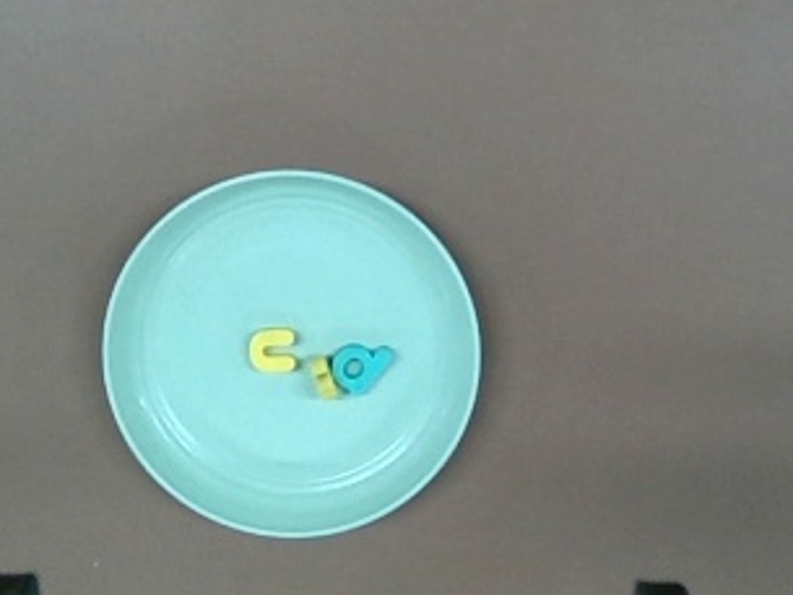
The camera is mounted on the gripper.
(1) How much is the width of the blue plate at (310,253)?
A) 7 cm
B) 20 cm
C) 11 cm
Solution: B
